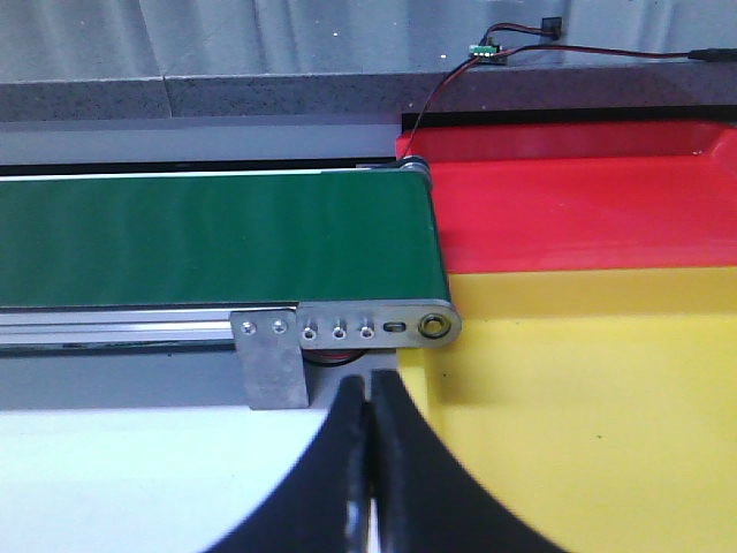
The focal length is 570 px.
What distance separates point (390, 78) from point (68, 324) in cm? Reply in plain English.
Between point (390, 78) and point (68, 324), the distance is 35.4 cm.
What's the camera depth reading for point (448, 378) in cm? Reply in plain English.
Relative to the camera, point (448, 378) sits at a depth of 32.7 cm.
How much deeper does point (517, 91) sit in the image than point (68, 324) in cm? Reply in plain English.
Taking point (68, 324) as the reference, point (517, 91) is farther away by 23.8 cm.
